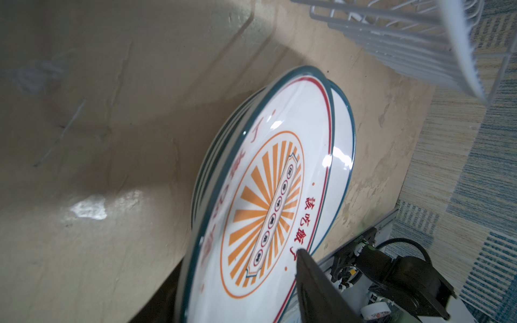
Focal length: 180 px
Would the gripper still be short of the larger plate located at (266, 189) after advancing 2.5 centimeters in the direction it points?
Yes.

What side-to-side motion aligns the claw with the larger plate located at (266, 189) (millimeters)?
Right by 15 millimeters.

